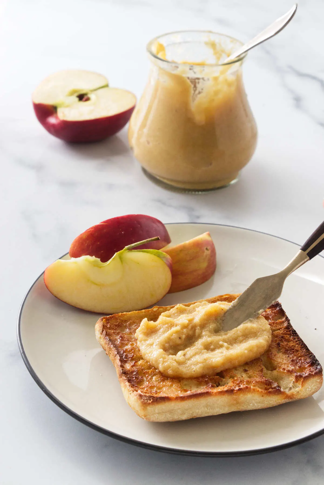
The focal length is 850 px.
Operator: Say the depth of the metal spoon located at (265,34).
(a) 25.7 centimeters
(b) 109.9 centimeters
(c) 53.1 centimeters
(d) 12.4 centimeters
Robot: c
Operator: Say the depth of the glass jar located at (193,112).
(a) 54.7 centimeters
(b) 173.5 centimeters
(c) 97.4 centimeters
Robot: a
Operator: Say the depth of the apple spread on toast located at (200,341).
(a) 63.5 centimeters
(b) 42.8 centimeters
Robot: b
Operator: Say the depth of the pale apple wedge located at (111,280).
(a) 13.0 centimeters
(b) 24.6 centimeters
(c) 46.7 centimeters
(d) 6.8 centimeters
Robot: c
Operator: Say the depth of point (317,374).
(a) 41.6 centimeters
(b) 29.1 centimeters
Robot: a
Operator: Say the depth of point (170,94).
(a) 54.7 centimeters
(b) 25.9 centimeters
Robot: a
